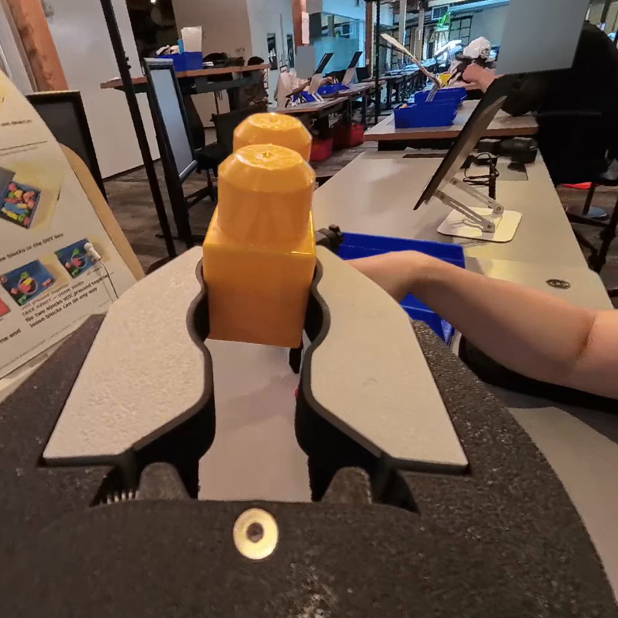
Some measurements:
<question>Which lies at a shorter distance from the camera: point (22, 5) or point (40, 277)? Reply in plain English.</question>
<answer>That's point (40, 277).</answer>
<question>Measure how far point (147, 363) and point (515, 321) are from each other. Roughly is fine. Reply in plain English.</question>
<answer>Around 44 cm.</answer>
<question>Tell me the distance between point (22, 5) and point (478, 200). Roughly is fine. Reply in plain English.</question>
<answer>About 294 cm apart.</answer>
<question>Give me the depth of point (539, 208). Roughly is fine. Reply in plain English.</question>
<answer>111 cm from the camera.</answer>
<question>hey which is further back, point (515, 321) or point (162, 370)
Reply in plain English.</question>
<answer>Farther: point (515, 321)</answer>
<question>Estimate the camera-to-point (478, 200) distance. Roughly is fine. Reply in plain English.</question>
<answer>About 118 cm.</answer>
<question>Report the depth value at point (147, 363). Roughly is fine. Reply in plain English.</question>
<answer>8 cm.</answer>
